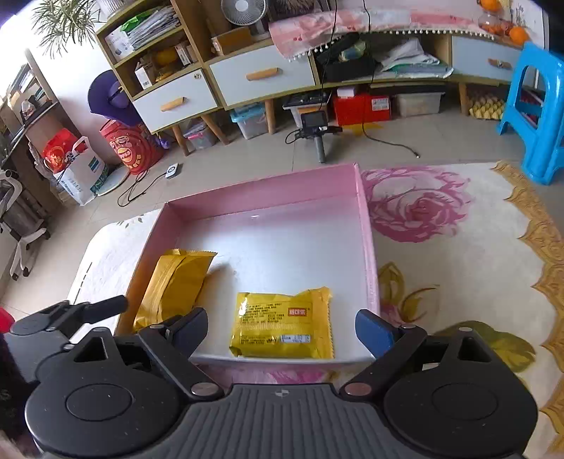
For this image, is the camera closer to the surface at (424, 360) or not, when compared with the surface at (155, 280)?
Yes.
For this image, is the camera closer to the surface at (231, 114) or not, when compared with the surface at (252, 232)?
No.
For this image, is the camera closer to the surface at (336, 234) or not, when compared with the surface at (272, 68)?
Yes.
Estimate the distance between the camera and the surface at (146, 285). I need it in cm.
27.6 cm.
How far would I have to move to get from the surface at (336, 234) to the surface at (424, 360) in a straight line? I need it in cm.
20.0 cm.
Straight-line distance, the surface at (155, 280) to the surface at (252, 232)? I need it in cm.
12.4 cm.
